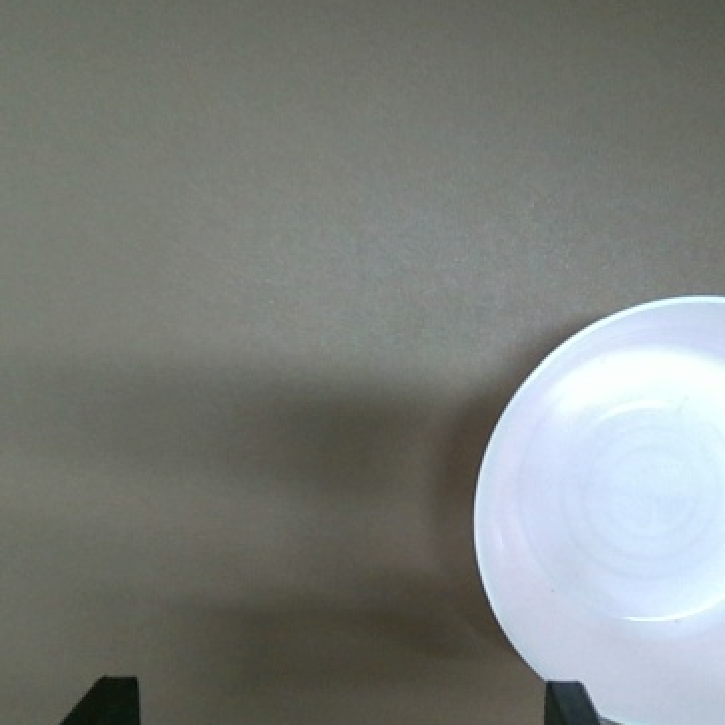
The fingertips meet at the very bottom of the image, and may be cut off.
The lateral correction needed for the white bowl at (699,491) is to the right.
In the gripper's forward direction, the gap from the tips to the white bowl measures 8.4 centimetres.
The gripper, to aim squarely at the white bowl, must move in the image up.
